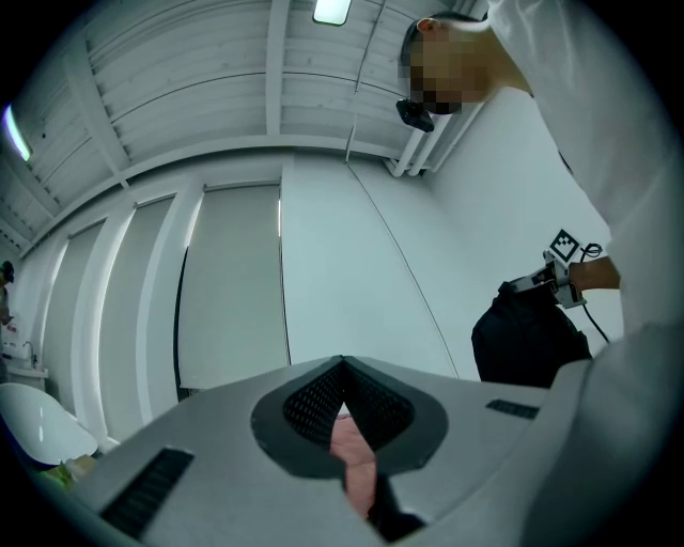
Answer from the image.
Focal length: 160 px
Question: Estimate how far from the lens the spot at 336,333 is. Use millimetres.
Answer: approximately 741 mm

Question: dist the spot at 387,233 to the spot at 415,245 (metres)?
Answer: approximately 0.226 m

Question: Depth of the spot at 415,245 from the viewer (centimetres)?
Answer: approximately 109.8 cm

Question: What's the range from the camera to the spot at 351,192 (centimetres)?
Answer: approximately 119.6 cm

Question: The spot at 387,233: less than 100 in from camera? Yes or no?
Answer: yes

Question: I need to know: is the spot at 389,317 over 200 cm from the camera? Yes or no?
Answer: no

